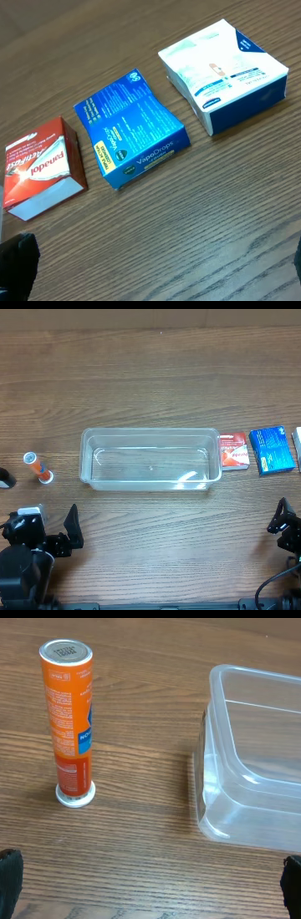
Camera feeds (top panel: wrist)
remaining gripper advance to the red box at <41, 168>, in inches? Use a full sentence.

The remaining forward travel before the fingers are even with the red box at <41, 168> is 6.0 inches.

alignment move for the white box at <224, 73>, in inches? Use a full sentence.

To face the white box at <224, 73> head-on, the hand should translate 2.1 inches to the right and 1.3 inches up.

How big is the gap between the gripper tips and the blue box at <133, 128>, in inches? Use a full sentence.

The distance from the fingertips to the blue box at <133, 128> is 6.4 inches.

How deep is the white box at <224, 73> relative to the fingertips, in the gripper's pointing direction, in inches? Use a full sentence.

The forward offset of the white box at <224, 73> from the gripper's fingertips along the tool axis is 6.7 inches.

